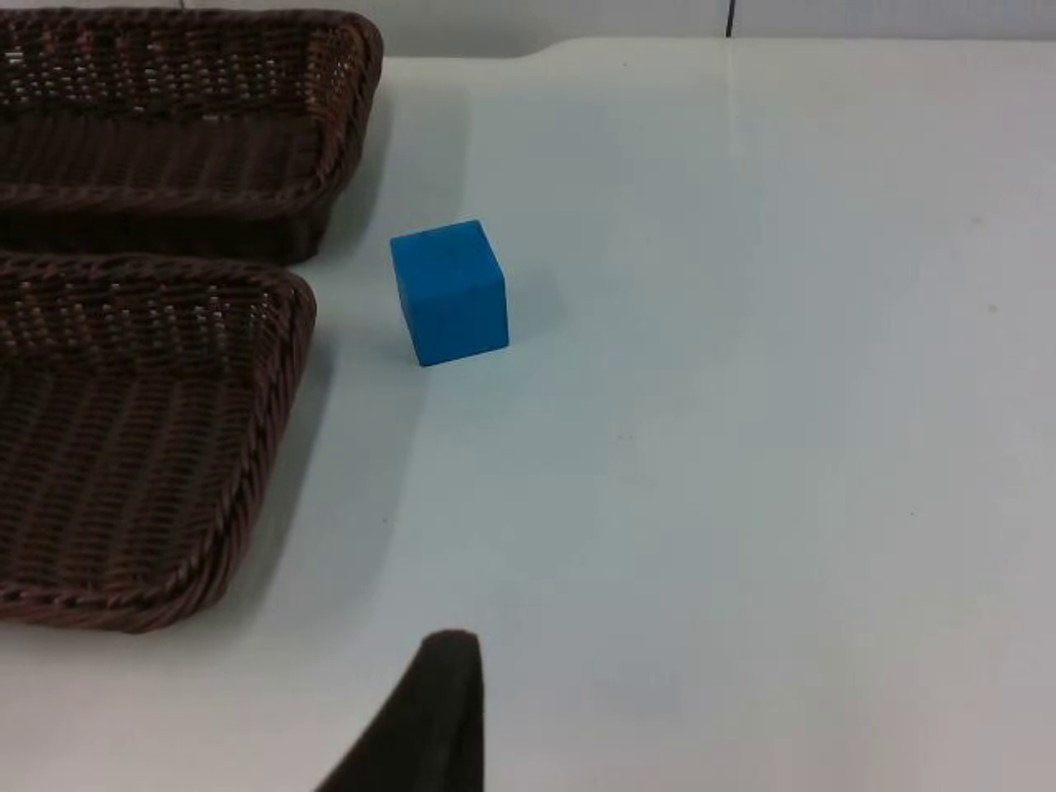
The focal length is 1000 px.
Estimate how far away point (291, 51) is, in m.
0.628
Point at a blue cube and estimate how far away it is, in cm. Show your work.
Position in the image: (447, 292)
Edges: (438, 228), (467, 357)
Size in the image = sqrt((467 - 438)**2 + (357 - 228)**2) = 132 px
Real size ~ 6.8 cm
Distance from the camera = focal length * real size / size in the image = 1000 * 6.8 / 132 = 51.5 cm
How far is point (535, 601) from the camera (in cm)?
43.3
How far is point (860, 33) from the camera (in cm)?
71.4
